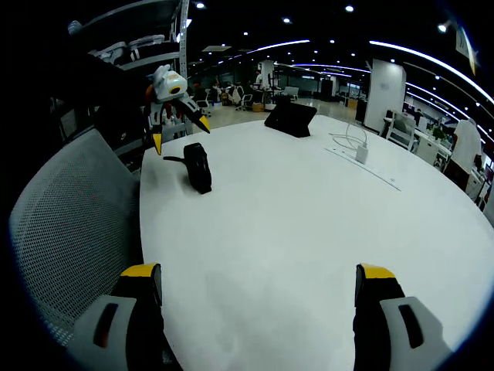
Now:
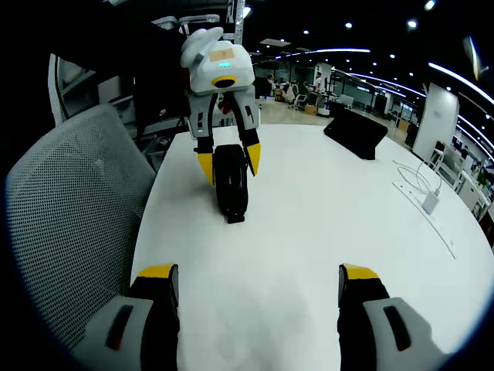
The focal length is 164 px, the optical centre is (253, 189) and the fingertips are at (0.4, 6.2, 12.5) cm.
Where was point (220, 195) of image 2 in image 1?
[193, 176]
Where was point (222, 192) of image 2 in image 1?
[193, 173]
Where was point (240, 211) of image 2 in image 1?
[208, 185]
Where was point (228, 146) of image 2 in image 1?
[191, 144]
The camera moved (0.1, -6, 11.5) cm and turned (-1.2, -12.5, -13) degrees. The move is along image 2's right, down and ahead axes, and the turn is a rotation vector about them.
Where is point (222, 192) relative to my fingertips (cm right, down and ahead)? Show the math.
In image 1: (193, 173)
Lens distortion: small
Corrected for the turn = (193, 173) rotated by (1.2, 12.5, 13) degrees = (236, 162)
Parallax in y = 162 − 192 = -30 px
Pixels from centre = 162 − 189 = -27 px
Depth = (focal length × move down − pixels from centre × move ahead) ÷ parallax = (164 × (-6) − (-27) × 11.5) ÷ (-30) = (-984 − (-310.5)) ÷ (-30) = -673.5 ÷ (-30) = 22.4 cm
Right of the camera = (x − centre x) × depth ÷ focal length = (222 − 253) × 22.4 ÷ 164 = -4.2 cm
Down from the camera = (y − centre y) × depth ÷ focal length = (192 − 189) × 22.4 ÷ 164 = 0.4 cm
From the fingertips = (right, down, depth) − fingertips = (-4.2, 0.4, 22.4) − (0.4, 6.2, 12.5) = (-4.6, -5.8, 9.9) cm
Is that point where the fingertips would close? no
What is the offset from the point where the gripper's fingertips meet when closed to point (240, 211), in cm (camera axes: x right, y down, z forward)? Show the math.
In image 1: (208, 185)
Lens distortion: small
Corrected for the turn = (208, 185) rotated by (1.2, 12.5, 13) degrees = (247, 176)
Parallax in y = 176 − 211 = -35 px
Pixels from centre = 176 − 189 = -13 px
Depth = (focal length × move down − pixels from centre × move ahead) ÷ parallax = (164 × (-6) − (-13) × 11.5) ÷ (-35) = (-984 − (-149.5)) ÷ (-35) = -834.5 ÷ (-35) = 23.8 cm
Right of the camera = (x − centre x) × depth ÷ focal length = (240 − 253) × 23.8 ÷ 164 = -1.9 cm
Down from the camera = (y − centre y) × depth ÷ focal length = (211 − 189) × 23.8 ÷ 164 = 3.2 cm
From the fingertips = (right, down, depth) − fingertips = (-1.9, 3.2, 23.8) − (0.4, 6.2, 12.5) = (-2.3, -3.0, 11.3) cm
Is that point where the fingertips would close? no
